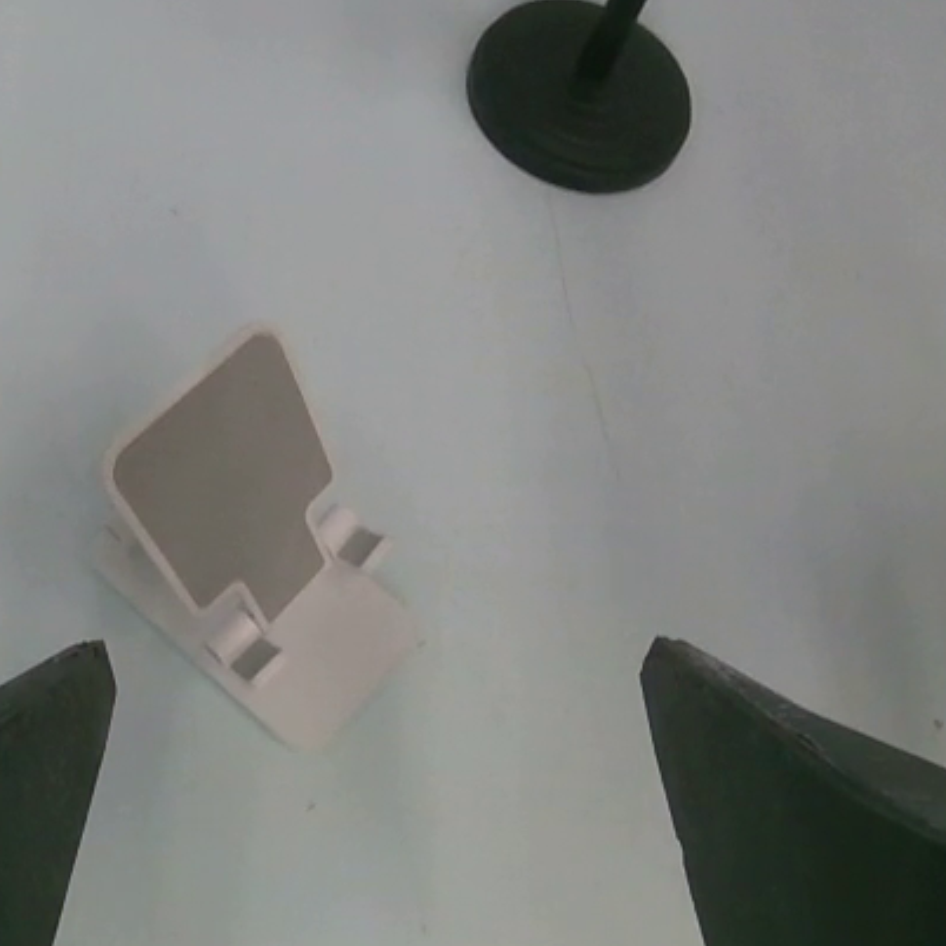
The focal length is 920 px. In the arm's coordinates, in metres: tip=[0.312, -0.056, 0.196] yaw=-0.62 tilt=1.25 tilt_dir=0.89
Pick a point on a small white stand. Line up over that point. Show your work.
Small white stand: pixel (255, 577)
Spot straight below the gripper: (293, 773)
Offset right in the picture ≈ -0.017 m
Offset up in the picture ≈ 0.052 m
Picture right, in the arm's axes = (cos(yaw), sin(yaw)) = (cos(-0.62), sin(-0.62)) = (0.814, -0.581)
Picture up, in the arm's axes = (-sin(yaw), cos(yaw)) = (0.581, 0.814)
Move = offset right × picture right + offset up × picture up = -0.017 × (0.814, -0.581) + 0.052 × (0.581, 0.814) = (0.016, 0.052) m
Target = tip + move = (0.312, -0.056) + (0.016, 0.052) = (0.328, -0.004) m
Length of the move = √(0.016² + 0.052²) = 0.054 m
Lined up before the move (within 0.02 m)? 0.054 ≥ 0.02, so no
